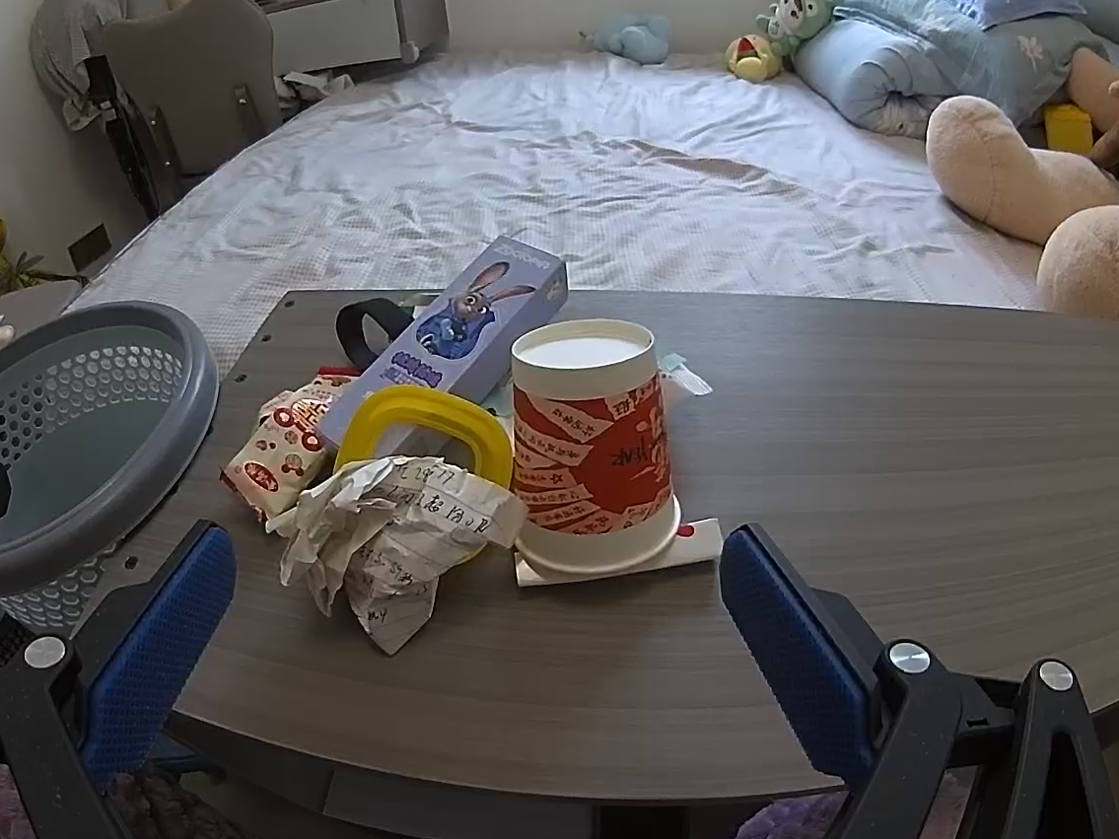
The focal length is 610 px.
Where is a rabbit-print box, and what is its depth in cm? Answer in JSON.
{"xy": [508, 291], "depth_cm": 30.9}
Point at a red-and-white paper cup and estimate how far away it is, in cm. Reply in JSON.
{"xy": [590, 478], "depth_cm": 20.7}
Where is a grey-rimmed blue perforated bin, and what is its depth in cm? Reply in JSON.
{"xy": [97, 406], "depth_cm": 45.3}
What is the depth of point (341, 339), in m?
0.364
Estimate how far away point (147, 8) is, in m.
1.276
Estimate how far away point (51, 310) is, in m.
0.823
